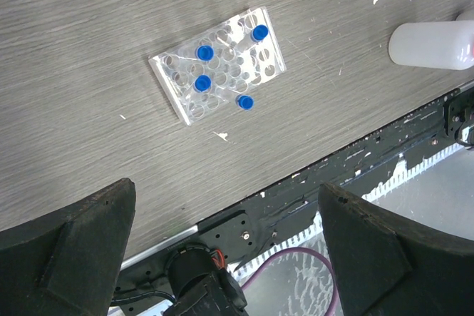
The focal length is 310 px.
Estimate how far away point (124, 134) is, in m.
0.339
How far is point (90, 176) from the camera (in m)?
0.337
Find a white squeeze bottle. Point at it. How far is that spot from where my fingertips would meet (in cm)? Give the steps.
Where the fingertips would meet: at (225, 183), depth ≈ 14.9 cm
White squeeze bottle: at (450, 44), depth ≈ 37.1 cm
Forward = object depth − fingertip depth = 37.1 − 14.9 = 22.2 cm
Right of the fingertips ≈ 27.0 cm
Down from the fingertips ≈ -14.2 cm
Straight-line distance = √(forward² + right² + down²) = √(22.2² + 27.0² + (-14.2)²) = 37.7 cm
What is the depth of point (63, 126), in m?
0.312
